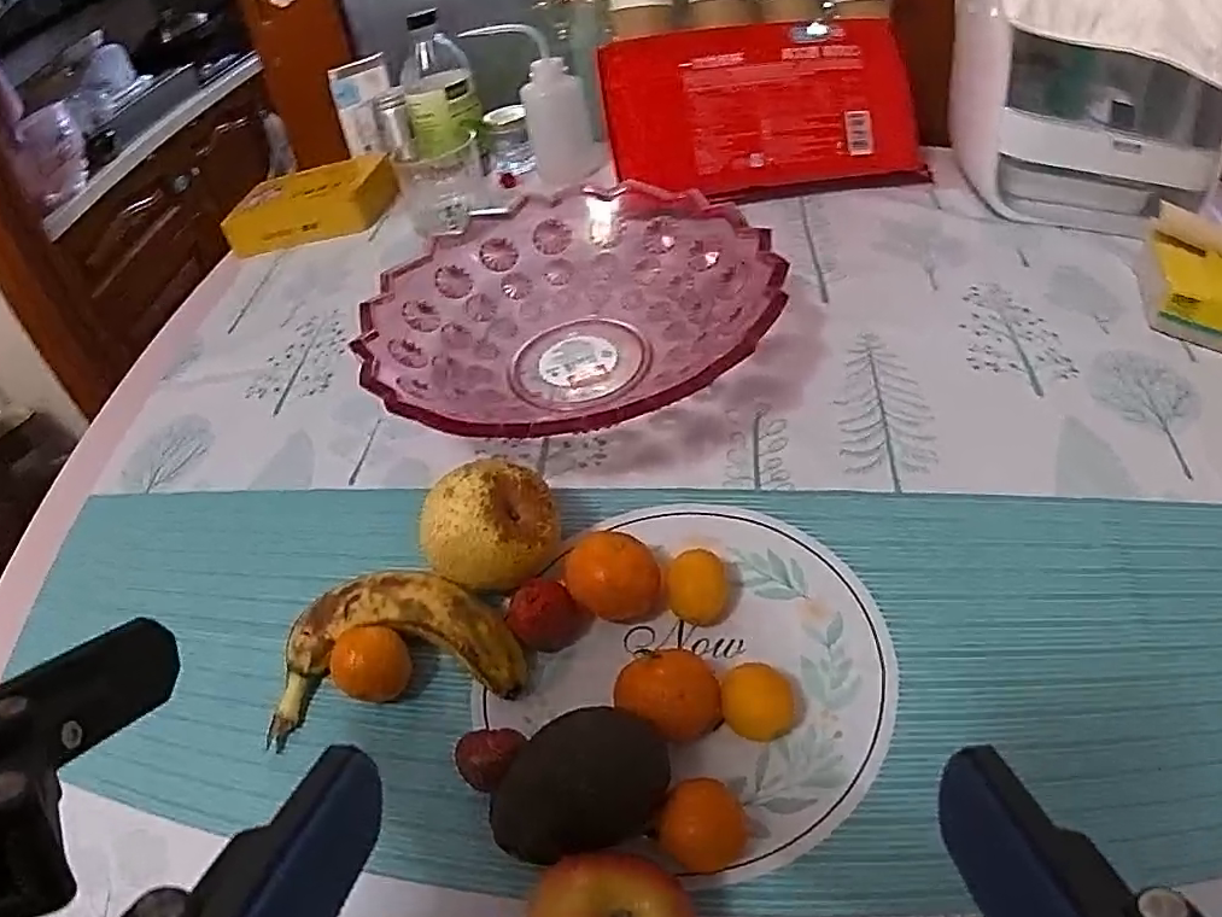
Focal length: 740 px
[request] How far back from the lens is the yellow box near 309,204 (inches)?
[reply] 25.3 inches
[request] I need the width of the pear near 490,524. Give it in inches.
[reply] 2.8 inches
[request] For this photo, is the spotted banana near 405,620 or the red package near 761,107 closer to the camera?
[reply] the spotted banana
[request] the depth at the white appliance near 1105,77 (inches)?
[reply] 17.4 inches
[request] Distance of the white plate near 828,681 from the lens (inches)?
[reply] 13.4 inches
